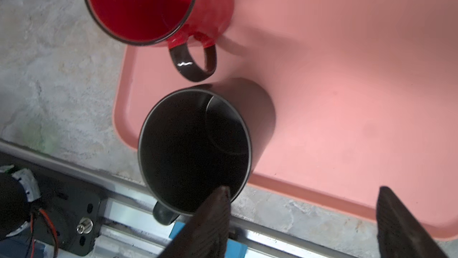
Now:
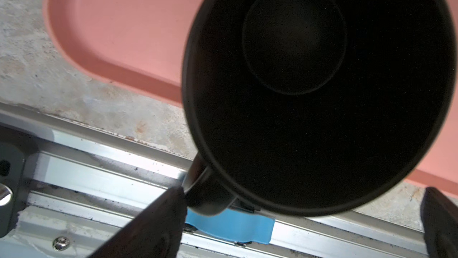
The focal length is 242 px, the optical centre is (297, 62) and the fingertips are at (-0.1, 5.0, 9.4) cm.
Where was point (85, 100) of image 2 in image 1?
[131, 164]
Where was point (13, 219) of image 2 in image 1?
[92, 243]
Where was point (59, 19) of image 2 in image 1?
[119, 119]
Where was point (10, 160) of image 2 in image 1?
[93, 203]
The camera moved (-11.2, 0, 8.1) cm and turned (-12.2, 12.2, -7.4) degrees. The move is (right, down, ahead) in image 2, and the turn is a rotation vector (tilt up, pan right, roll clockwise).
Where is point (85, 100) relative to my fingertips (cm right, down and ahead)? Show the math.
Match in image 1: (131, 164)
Lens distortion: small
Without the rotation = (131, 164) rotated by (12.2, -12.2, 7.4) degrees = (44, 93)
Parallax in x = 44 − 85 = -41 px
Pixels from centre = 44 − 297 = -253 px
Depth = (focal length × move right − pixels from centre × move ahead) / parallax = (242 × (-11.2) − (-253) × 8.1) / (-41) = (-2710.4 − (-2049.3)) / (-41) = -661.1 / (-41) = 16.1 cm
Right of the camera ≈ -14.1 cm
Down from the camera ≈ 2.2 cm
From the fingertips = (right, down, depth) − fingertips = (-14.1, 2.2, 16.1) − (-0.1, 5.0, 9.4) = (-14.0, -2.8, 6.7) cm
Would closing now pinch that exact spot? no
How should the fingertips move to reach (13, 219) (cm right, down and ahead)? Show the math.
Match in image 1: (92, 243)
Lens distortion: small, but non-square pixels can throw off triangulation
Estimated depth ≈ 15.8 cm
Right of the camera ≈ -18.7 cm
Down from the camera ≈ 9.5 cm
From the fingertips = (right, down, depth) − fingertips = (-18.7, 9.5, 15.8) − (-0.1, 5.0, 9.4) = (-18.6, 4.5, 6.4) cm
Would closing now pinch that exact spot? no
